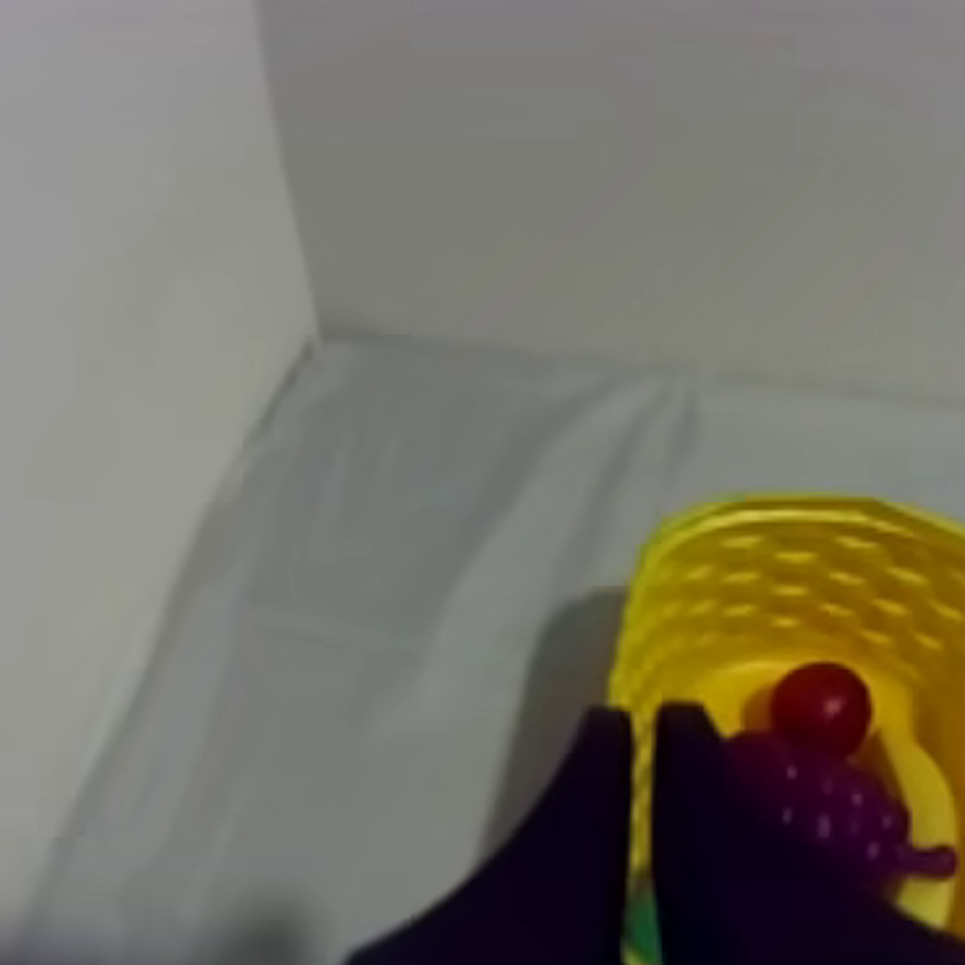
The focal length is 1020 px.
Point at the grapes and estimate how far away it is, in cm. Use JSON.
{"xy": [827, 798], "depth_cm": 38.3}
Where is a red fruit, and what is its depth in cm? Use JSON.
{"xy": [819, 704], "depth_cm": 46.7}
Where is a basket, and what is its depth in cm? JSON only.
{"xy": [869, 560], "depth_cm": 46.2}
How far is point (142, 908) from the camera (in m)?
0.426
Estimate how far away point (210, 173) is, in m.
0.521
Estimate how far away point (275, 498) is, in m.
0.598
